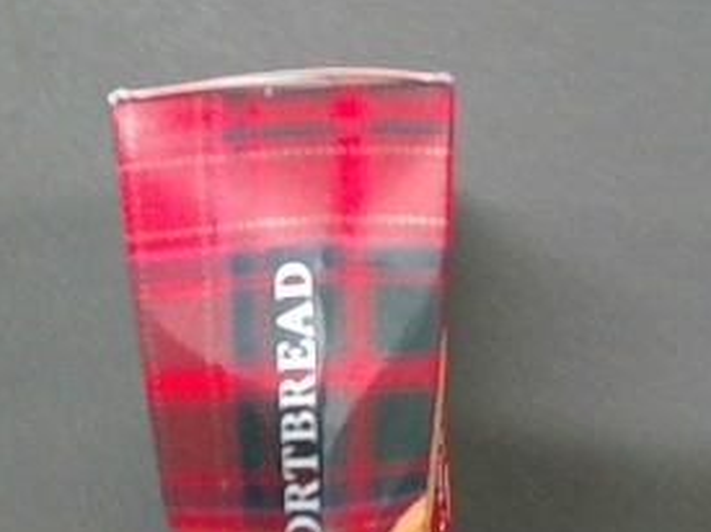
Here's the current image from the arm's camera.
Is the separation between point (47, 151) and the camera under 0.4 metres? Write 1 for yes and 0 for no.
Answer:
1
Point (448, 228) — depth (metres)? Tell me briefly.
Answer:
The depth of point (448, 228) is 0.121 metres.
At what distance from the camera does point (24, 481) appear (metres)? Tell me briefly.
Answer:
The z-distance from the camera to point (24, 481) is 0.247 metres.
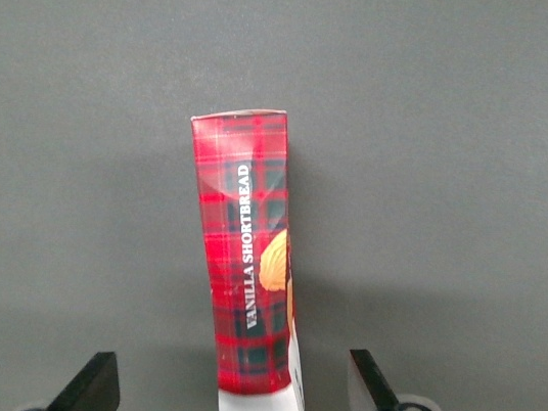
Is the separation between point (396, 272) and the camera under 0.19 metres? Write 1 for yes and 0 for no.
Answer:
0
Point (443, 274) — depth (metres)? Tell me briefly.
Answer:
The depth of point (443, 274) is 0.275 metres.
At what distance from the camera does point (10, 340) appear (metres)? Tell me briefly.
Answer:
The z-distance from the camera to point (10, 340) is 0.271 metres.
